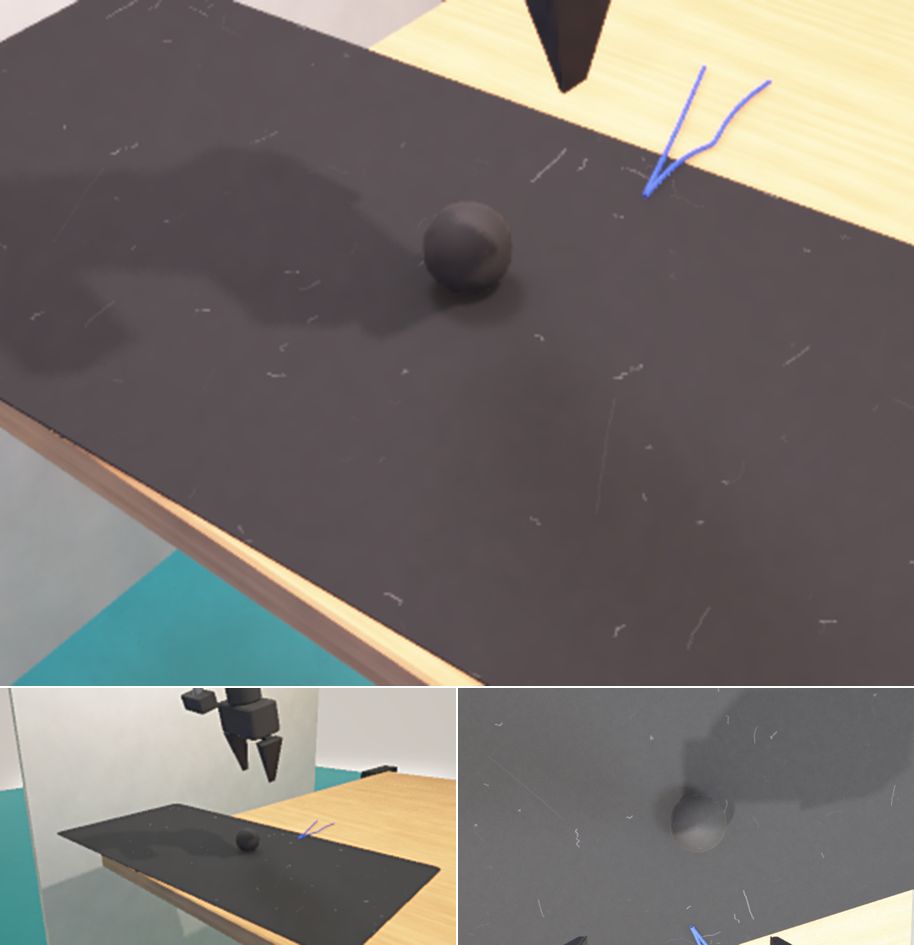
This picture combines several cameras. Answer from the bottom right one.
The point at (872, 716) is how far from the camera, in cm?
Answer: 25 cm.
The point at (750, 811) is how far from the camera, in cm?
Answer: 27 cm.
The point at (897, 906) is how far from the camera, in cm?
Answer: 33 cm.
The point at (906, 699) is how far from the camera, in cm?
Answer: 25 cm.
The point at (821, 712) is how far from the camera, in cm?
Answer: 25 cm.
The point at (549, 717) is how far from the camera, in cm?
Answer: 23 cm.
